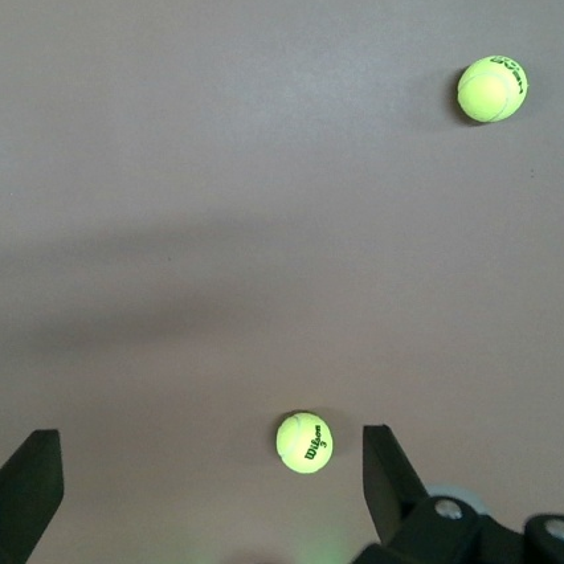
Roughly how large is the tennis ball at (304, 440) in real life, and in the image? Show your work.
True span ≈ 6.9 cm
Endpoints: (304, 412), (304, 473)
Span in the image = 473 - 412 = 61 px
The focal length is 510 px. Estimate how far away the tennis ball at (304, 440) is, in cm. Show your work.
Depth = focal length · true span / span in the image = 510 · 6.9 / 61 = 57.7 cm
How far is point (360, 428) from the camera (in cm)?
65.3
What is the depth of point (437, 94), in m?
0.575
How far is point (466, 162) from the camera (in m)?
0.589
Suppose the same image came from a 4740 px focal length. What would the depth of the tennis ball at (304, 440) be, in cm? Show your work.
Depth = focal length · true span / span in the image = 4740 · 6.9 / 61 = 536.2 cm
